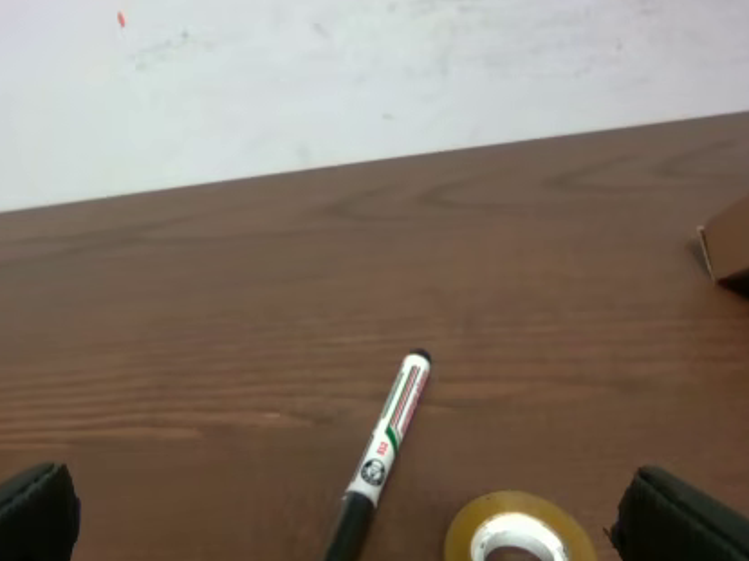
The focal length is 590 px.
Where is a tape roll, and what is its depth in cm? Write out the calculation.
Pixel: (508, 518)
Edge pixels: (444, 552), (594, 552)
Apparent span = 594 − 444 = 150 px
Physical span ≈ 5.5 cm
Depth = focal length × physical span ÷ apparent span = 590 × 5.5 ÷ 150 = 21.6 cm
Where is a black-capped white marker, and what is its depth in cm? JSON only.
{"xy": [363, 491], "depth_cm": 26.0}
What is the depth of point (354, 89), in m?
0.560
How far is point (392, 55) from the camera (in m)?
0.541
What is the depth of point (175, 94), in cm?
56.5
